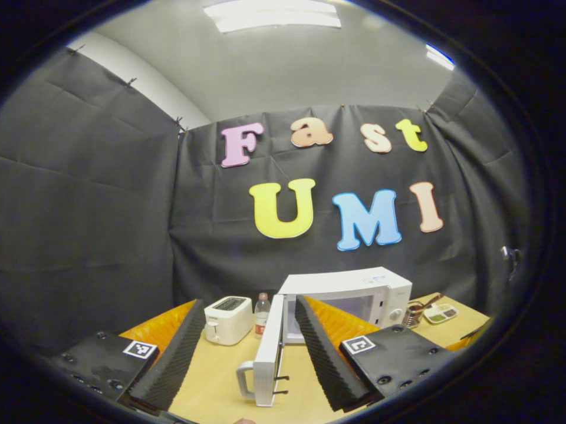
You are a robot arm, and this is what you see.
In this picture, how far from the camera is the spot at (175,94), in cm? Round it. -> 176 cm
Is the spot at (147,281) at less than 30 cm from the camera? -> No
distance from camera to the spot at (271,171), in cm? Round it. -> 106 cm
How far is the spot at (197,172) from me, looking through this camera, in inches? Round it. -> 44 in
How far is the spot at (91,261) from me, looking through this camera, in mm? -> 446 mm
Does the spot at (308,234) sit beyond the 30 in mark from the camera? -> Yes
